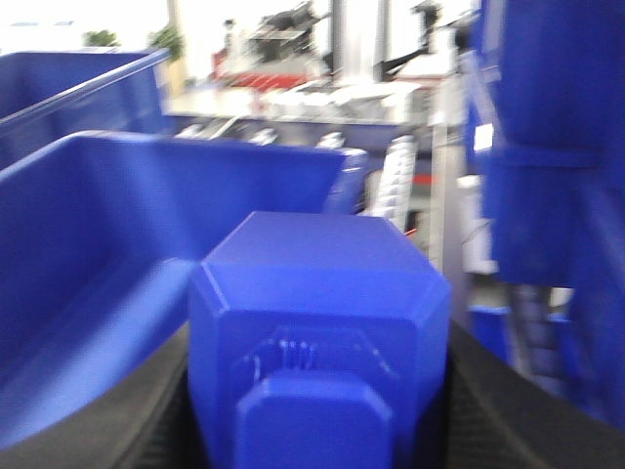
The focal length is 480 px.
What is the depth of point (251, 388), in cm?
8.1
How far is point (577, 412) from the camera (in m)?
0.08
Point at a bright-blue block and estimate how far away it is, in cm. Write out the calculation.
Position in the image: (307, 295)
Edges: (191, 340), (445, 340)
Size in pixels = 445 - 191 = 254 px
True size ≈ 4.7 cm
Distance from the camera = focal length × true size / size in pixels = 480 × 4.7 / 254 = 8.9 cm
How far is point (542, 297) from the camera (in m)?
0.56
